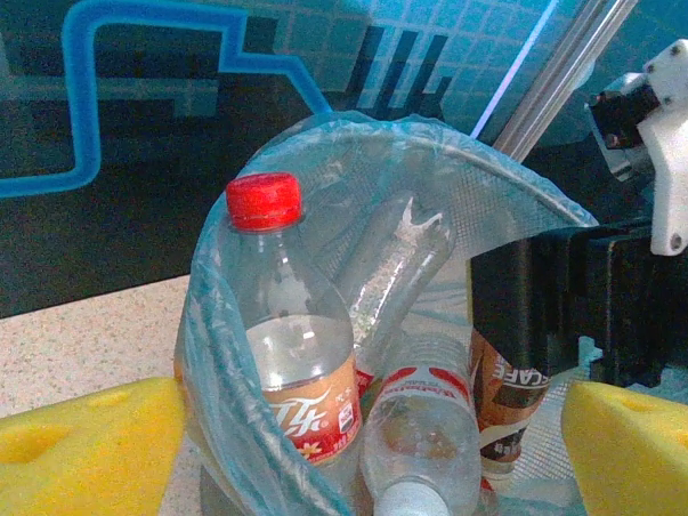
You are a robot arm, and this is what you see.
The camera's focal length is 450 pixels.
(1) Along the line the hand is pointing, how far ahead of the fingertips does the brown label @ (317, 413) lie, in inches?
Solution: Around 2.9 inches to go.
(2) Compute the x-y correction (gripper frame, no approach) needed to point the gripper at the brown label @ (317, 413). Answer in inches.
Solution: Shift 0.9 inches left and 3.3 inches down.
